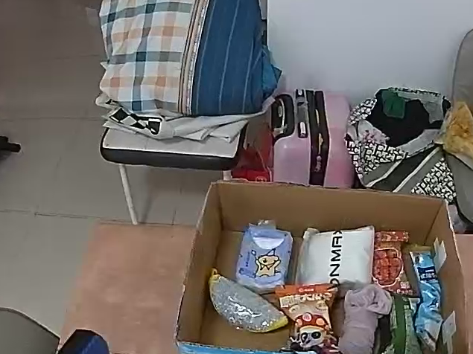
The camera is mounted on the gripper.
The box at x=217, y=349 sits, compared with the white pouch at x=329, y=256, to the left in the photo.
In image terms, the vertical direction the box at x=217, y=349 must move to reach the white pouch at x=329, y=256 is up.
